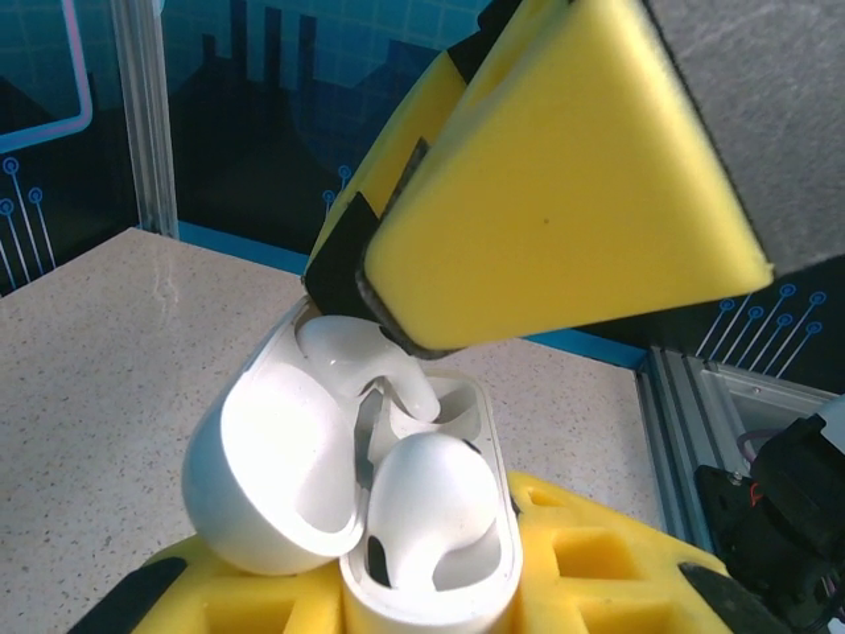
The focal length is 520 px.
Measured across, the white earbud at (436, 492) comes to 1.4 centimetres.
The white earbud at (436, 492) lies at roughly 5.8 centimetres from the camera.
